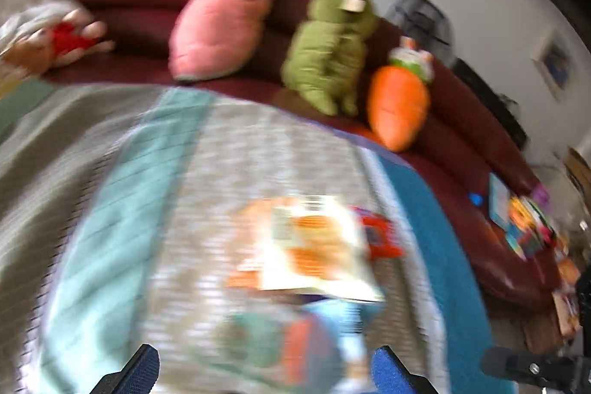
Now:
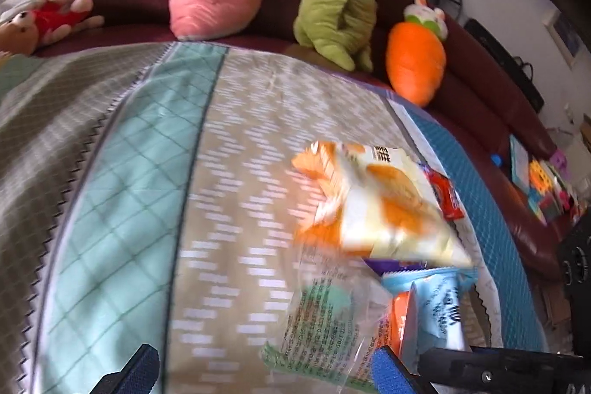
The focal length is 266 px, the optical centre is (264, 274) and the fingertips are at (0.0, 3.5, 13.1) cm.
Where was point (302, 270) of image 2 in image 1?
[242, 294]
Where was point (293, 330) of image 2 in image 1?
[226, 340]
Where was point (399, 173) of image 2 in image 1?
[328, 221]
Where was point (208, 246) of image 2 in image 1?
[172, 272]
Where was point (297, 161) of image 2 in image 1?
[249, 208]
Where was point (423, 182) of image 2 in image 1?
[354, 227]
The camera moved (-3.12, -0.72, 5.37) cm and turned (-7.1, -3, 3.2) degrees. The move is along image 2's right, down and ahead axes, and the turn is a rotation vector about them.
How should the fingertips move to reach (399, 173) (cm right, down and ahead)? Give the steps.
In image 1: (328, 221)
Lens distortion: too large to triangulate
Estimated depth ≈ 15.9 cm
Right of the camera ≈ 9.4 cm
Down from the camera ≈ -7.0 cm
From the fingertips = (right, down, depth) - fingertips = (9.4, -7.0, 15.9) - (0.0, 3.5, 13.1) = (9.4, -10.5, 2.8) cm
Would closing now pinch that exact spot? no
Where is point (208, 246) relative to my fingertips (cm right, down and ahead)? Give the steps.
In image 1: (172, 272)
Lens distortion: too large to triangulate
Estimated depth ≈ 15.3 cm
Right of the camera = (x - centre x) × depth / focal length = (208 - 264) × 15.3 / 266 = -3.2 cm
Down from the camera = (y - centre y) × depth / focal length = (246 - 274) × 15.3 / 266 = -1.6 cm
From the fingertips = (right, down, depth) - fingertips = (-3.2, -1.6, 15.3) - (0.0, 3.5, 13.1) = (-3.2, -5.1, 2.2) cm
Would closing now pinch that exact spot? no
